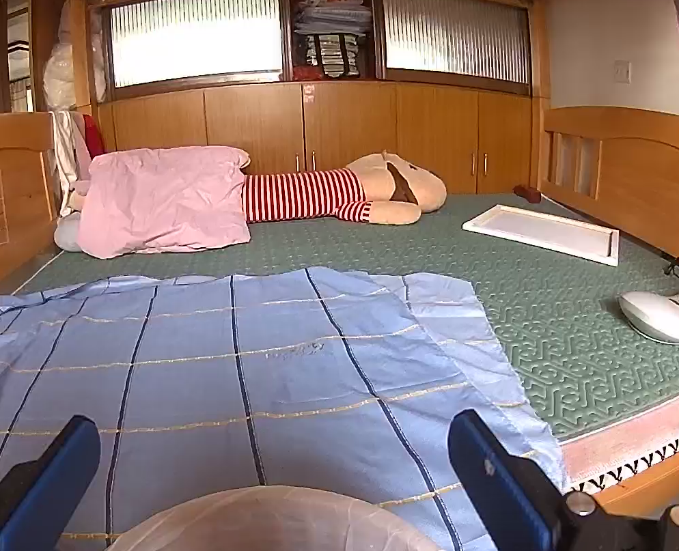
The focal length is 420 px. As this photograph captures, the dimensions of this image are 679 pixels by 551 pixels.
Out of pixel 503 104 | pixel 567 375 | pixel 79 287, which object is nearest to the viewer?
pixel 567 375

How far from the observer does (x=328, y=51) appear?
1671 millimetres

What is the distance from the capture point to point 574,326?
70.1 centimetres

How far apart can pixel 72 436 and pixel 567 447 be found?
1.701 feet

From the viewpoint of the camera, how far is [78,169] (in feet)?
4.07

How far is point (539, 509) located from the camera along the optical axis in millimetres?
69

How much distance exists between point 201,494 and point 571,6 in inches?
80.28

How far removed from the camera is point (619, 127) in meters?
1.21

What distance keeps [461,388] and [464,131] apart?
1.47 metres

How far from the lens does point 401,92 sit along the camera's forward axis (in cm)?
162.6

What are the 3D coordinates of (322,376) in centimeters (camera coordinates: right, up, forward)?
(-2.2, -13.9, 57.0)

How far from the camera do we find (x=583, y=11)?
4.154 ft

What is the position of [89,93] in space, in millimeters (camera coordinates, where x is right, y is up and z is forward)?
(-970, 753, 1354)

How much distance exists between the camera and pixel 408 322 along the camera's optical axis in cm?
70.1

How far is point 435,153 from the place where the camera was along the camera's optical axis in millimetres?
1739

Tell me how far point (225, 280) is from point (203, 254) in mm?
225

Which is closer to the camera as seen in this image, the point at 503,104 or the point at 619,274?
the point at 619,274

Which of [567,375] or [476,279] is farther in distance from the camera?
[476,279]

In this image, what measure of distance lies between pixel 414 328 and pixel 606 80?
1.41m

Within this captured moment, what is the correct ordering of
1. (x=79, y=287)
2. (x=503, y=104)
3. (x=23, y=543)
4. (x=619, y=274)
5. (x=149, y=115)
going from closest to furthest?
(x=23, y=543), (x=79, y=287), (x=619, y=274), (x=149, y=115), (x=503, y=104)

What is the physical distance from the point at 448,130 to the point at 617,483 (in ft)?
5.22

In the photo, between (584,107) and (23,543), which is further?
(584,107)

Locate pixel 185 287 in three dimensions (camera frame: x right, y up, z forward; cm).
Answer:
(-32.4, -2.3, 84.7)
